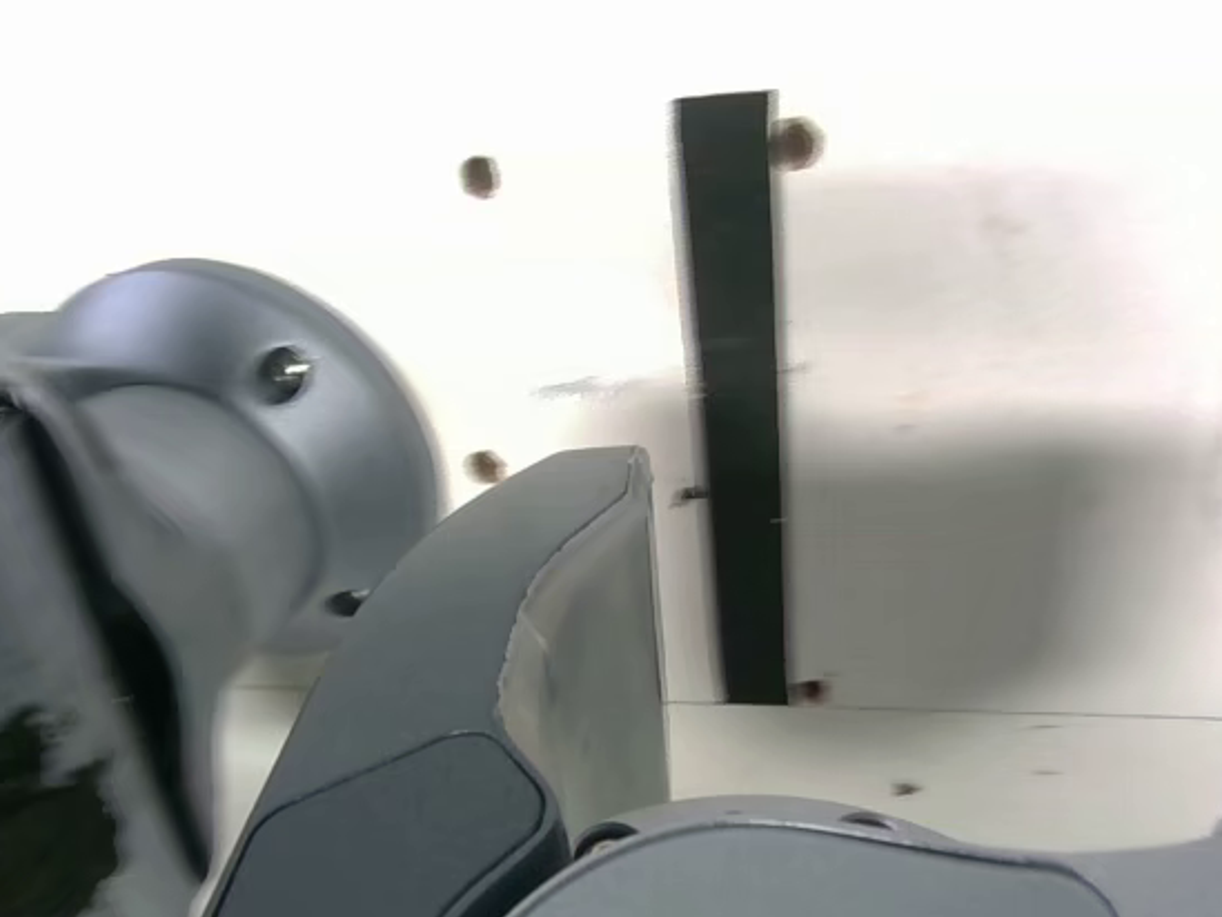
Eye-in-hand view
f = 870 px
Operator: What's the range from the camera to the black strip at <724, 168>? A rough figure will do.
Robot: 17 cm
